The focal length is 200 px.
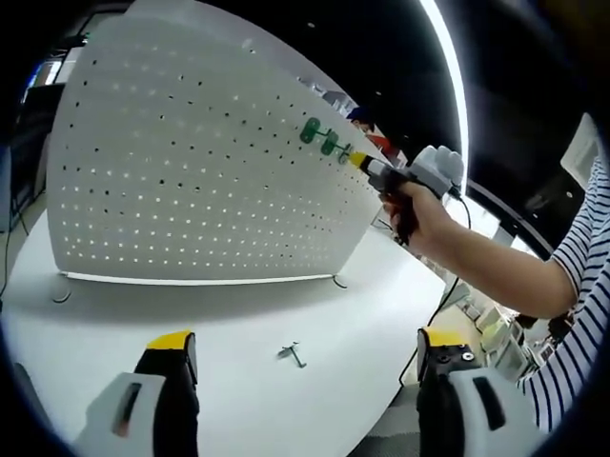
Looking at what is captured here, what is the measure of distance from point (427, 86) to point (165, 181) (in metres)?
3.239

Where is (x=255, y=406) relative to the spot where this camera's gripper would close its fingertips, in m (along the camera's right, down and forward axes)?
(-0.062, 0.167, 0.061)

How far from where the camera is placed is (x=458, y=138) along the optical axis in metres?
2.566

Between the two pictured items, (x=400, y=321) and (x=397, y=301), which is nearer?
(x=400, y=321)

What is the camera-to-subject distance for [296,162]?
0.307m

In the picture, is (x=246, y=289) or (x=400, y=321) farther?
(x=400, y=321)

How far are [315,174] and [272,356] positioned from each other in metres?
0.314

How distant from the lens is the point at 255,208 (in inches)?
12.31

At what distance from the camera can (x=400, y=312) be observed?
0.610 m

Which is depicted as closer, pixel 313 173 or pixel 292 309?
pixel 313 173

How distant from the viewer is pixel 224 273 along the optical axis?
0.351 meters

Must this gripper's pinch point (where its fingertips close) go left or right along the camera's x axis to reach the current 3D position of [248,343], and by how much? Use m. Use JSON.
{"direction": "left", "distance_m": 0.089}

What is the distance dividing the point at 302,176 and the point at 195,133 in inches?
7.43

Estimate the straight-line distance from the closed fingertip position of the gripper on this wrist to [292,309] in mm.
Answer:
294

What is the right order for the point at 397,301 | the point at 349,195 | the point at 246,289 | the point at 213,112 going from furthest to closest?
the point at 397,301 → the point at 349,195 → the point at 246,289 → the point at 213,112

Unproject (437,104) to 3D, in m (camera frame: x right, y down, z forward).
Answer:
(2.025, -2.050, 2.092)

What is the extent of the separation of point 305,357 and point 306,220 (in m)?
0.258

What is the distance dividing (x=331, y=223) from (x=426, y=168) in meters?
0.255

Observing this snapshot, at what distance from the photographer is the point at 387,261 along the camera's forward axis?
3.657 feet

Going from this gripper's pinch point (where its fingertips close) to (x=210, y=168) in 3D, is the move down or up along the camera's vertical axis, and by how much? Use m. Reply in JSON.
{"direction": "up", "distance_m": 0.140}

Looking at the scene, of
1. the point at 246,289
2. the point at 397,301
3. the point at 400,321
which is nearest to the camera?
the point at 246,289

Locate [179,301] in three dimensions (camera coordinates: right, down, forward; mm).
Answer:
(-208, 105, 271)

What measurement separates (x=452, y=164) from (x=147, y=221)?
42.4cm

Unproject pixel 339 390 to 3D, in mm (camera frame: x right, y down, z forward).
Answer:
(55, 253, 259)

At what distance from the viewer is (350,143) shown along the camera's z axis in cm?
34.6

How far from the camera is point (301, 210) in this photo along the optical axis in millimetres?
378

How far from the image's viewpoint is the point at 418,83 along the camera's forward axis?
1886 mm
